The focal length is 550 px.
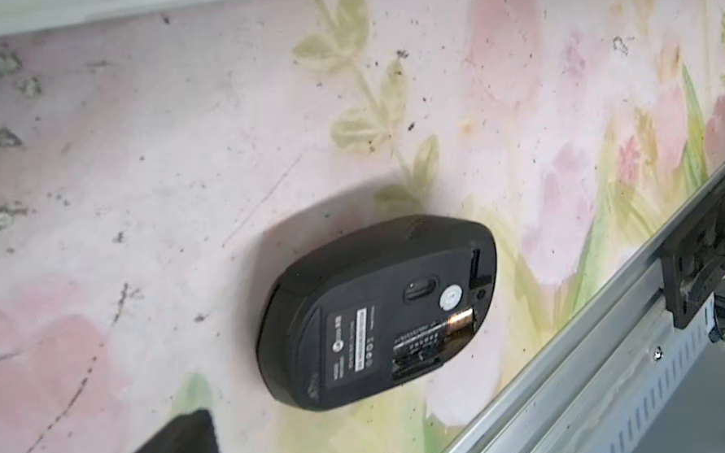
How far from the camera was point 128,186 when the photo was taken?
0.18 metres

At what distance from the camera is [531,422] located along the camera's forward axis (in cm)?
31.7

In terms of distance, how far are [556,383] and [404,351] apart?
153 millimetres

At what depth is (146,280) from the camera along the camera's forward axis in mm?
187

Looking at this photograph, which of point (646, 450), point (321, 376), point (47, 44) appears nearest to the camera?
point (47, 44)

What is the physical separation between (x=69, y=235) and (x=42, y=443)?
0.179 feet

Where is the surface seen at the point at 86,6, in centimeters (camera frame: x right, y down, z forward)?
(-7.0, -5.4, 15.3)

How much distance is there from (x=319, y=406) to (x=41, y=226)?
0.323 ft

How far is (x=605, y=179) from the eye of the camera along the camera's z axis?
12.48 inches

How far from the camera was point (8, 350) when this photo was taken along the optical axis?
0.568 ft

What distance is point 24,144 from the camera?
162 mm

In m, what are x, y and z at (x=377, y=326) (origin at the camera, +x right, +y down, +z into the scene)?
(0.007, 0.032, 0.204)

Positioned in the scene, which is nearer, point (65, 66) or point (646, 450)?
point (65, 66)

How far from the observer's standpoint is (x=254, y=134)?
0.19 meters

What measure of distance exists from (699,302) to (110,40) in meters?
0.42

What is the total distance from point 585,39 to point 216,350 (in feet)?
0.75

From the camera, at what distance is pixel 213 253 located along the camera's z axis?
196 mm

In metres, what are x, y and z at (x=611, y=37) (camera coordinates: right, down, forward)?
(0.147, -0.104, 0.293)

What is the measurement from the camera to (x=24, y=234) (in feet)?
0.55

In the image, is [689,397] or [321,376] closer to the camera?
[321,376]

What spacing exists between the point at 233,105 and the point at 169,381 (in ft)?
0.28

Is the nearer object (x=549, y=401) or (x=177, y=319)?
(x=177, y=319)

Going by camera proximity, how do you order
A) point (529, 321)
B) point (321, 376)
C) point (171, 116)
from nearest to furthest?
point (171, 116) < point (321, 376) < point (529, 321)
